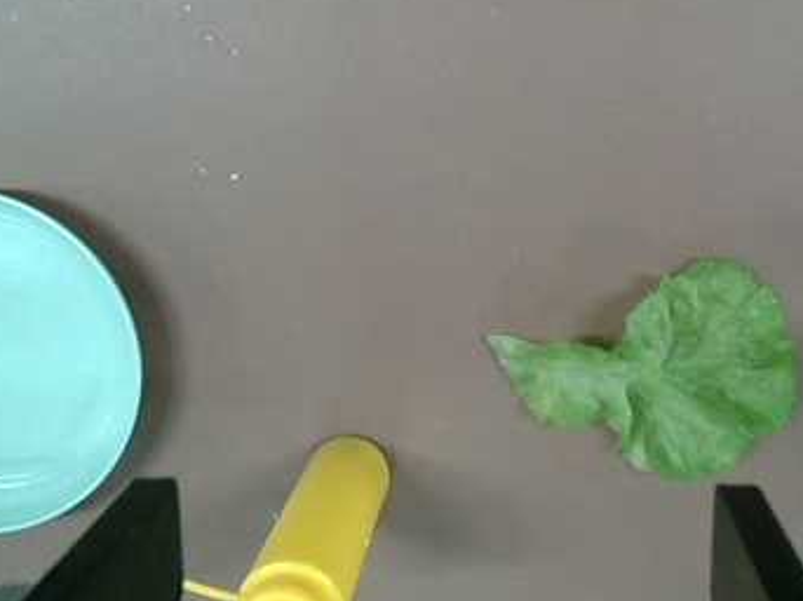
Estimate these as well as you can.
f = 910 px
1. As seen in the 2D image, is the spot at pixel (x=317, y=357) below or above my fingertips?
above
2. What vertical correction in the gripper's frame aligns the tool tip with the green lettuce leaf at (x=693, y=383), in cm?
down by 9.6
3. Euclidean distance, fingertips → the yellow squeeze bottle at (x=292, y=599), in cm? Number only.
26.0
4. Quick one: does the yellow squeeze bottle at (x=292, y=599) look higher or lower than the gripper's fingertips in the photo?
lower
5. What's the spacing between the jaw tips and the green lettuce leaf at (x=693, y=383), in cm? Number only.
36.4
